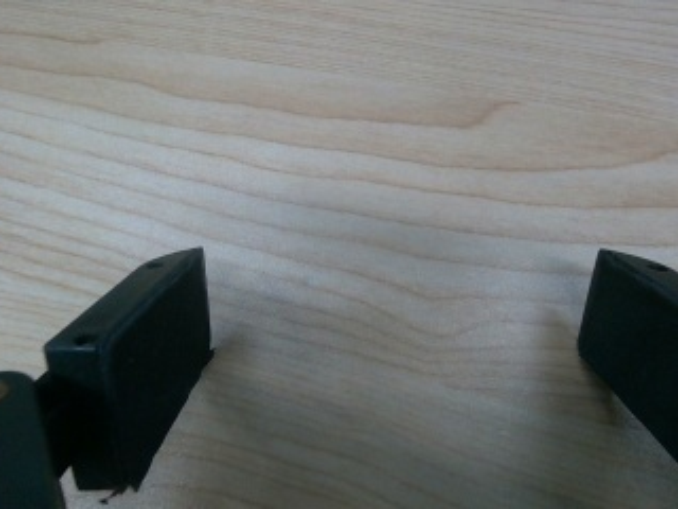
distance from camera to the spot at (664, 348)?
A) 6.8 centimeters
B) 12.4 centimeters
A

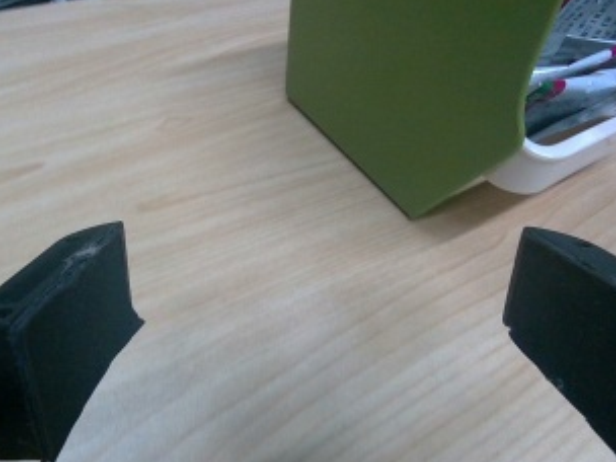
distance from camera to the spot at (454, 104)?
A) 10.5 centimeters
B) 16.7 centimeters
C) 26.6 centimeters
B

